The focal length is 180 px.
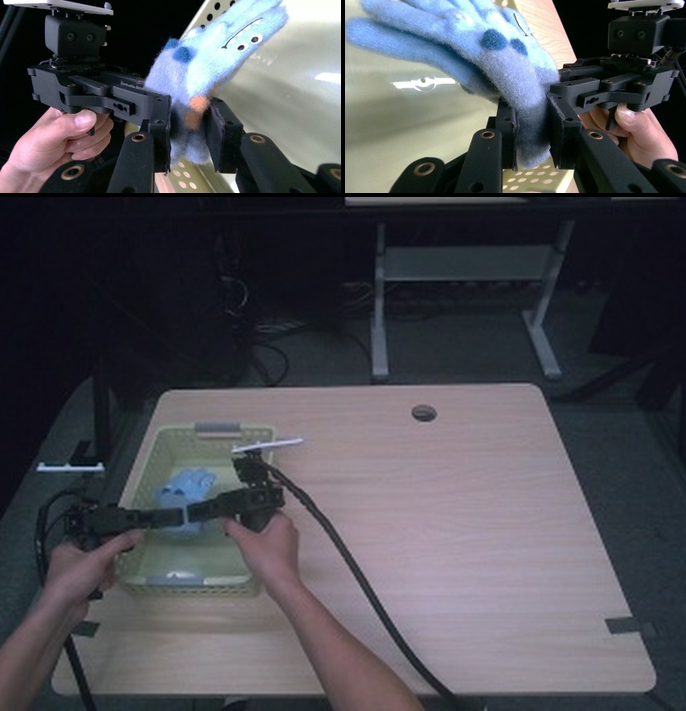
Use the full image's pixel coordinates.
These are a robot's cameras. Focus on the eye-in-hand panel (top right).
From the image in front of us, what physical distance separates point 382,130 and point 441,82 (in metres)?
0.07

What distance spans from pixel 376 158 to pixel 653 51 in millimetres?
252

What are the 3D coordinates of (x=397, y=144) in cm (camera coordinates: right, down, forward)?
(-10.1, 4.1, 14.8)

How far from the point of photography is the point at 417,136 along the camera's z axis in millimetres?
163

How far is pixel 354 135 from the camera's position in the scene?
13.0 centimetres

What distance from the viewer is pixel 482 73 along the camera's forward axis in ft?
0.31

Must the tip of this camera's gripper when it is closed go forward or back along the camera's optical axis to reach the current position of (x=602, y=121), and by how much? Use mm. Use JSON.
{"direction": "forward", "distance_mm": 63}

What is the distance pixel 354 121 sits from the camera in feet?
0.43

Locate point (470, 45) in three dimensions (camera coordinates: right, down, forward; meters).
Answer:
(-0.022, -0.025, 0.086)

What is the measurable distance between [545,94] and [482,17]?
55 millimetres

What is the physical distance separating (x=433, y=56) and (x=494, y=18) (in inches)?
1.53

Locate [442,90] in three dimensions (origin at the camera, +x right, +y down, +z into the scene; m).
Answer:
(-0.082, -0.007, 0.195)

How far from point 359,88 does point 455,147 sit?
0.10 m

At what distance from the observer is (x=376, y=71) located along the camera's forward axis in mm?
151

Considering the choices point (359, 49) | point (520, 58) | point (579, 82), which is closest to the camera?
point (520, 58)

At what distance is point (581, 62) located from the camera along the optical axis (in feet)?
0.61

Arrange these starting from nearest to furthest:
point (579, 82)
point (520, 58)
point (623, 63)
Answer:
point (520, 58) → point (579, 82) → point (623, 63)

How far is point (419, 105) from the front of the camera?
0.17m

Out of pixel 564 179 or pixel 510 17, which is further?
pixel 564 179

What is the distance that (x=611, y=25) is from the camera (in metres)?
0.18

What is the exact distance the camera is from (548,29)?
53.9 cm

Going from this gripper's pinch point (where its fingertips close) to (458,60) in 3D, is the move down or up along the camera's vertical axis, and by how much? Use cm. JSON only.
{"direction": "up", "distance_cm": 2.6}

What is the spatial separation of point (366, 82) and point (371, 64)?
0.02 m

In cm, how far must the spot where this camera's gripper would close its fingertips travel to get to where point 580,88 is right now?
4.0

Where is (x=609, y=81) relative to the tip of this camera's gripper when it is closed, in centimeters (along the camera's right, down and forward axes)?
(6.2, -2.0, 1.9)

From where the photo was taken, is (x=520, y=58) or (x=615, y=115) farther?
(x=615, y=115)
